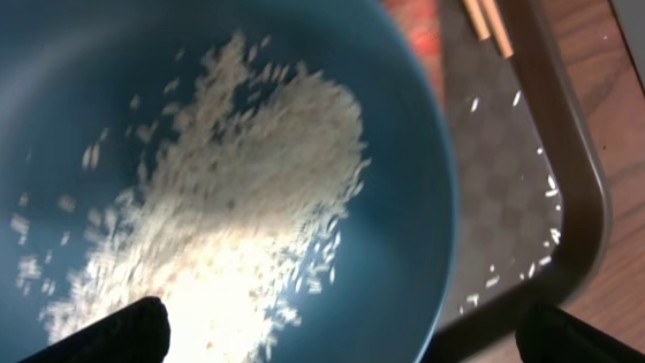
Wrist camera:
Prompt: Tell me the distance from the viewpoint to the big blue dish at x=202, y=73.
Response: 15.4 cm

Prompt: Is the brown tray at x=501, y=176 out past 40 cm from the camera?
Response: no

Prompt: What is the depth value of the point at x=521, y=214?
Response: 18.1 cm

